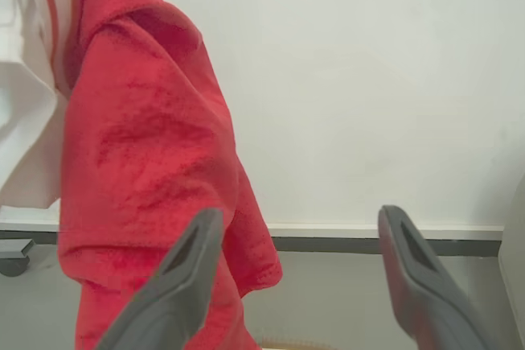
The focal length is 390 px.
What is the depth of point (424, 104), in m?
0.62
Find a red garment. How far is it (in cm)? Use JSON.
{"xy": [150, 160], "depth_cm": 19.1}
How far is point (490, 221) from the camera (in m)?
0.72
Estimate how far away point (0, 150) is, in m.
0.16
